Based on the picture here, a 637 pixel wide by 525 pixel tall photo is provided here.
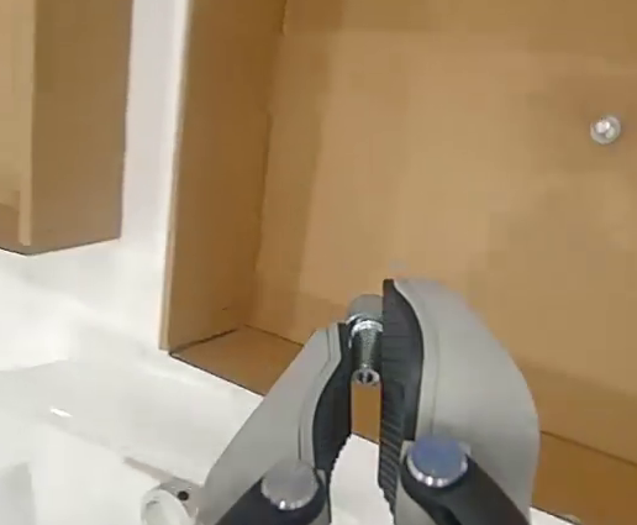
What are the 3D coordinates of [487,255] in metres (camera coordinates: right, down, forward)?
(0.084, -0.003, 0.281)

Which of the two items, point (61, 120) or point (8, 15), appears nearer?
point (61, 120)

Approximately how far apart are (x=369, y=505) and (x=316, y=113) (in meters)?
0.22

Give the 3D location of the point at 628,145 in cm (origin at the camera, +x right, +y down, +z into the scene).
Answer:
(13.3, -4.9, 24.8)

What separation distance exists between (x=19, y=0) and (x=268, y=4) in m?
0.23

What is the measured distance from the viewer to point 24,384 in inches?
15.68

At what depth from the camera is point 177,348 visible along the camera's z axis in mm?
314

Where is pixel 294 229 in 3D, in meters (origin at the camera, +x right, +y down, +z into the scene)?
(-0.009, -0.018, 0.334)

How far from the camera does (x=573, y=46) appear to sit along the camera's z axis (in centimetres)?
25.7

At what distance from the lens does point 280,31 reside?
32.6 centimetres

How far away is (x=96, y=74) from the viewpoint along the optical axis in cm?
37.5

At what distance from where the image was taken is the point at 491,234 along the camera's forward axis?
0.28m

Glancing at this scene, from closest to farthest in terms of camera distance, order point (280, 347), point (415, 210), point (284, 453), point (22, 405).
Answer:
point (284, 453) < point (415, 210) < point (280, 347) < point (22, 405)

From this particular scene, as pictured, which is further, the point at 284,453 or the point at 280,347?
the point at 280,347

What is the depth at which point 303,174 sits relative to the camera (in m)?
0.33

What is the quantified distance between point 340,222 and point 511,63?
11.2 centimetres

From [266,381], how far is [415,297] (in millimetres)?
187

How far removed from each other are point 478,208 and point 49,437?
34.8 cm

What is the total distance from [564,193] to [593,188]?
1.2 cm

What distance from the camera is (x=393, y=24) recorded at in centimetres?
29.5

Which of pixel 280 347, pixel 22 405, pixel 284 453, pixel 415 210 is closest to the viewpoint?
pixel 284 453

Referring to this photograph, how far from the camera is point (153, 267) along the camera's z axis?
39.9 cm
